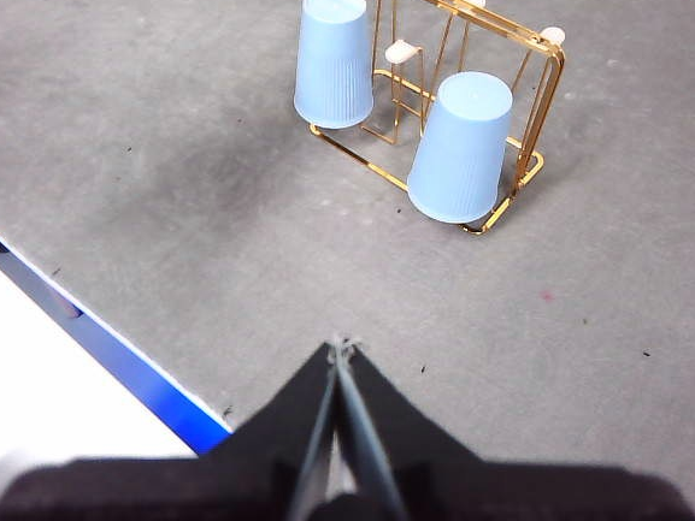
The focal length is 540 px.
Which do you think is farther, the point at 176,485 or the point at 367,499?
the point at 367,499

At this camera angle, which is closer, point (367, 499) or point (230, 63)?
point (367, 499)

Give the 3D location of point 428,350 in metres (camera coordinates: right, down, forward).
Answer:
(0.068, 0.076, 0.458)

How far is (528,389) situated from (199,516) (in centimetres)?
42.6

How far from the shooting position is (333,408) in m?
0.114

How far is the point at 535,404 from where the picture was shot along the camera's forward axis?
1.424ft

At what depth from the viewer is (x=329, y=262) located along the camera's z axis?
0.503 m

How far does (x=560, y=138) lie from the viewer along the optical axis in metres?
0.577

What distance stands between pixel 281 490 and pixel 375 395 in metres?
0.040

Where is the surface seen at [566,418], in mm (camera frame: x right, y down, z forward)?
(170, 123, 429)

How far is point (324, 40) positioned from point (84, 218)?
28.8cm

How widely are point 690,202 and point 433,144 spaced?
0.285 m

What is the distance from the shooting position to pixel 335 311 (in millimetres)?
479

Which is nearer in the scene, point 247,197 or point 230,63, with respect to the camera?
point 247,197

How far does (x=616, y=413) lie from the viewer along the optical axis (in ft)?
1.409

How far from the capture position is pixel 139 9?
0.704 m

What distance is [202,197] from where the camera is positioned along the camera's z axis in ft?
1.781

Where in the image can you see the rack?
(542, 86)
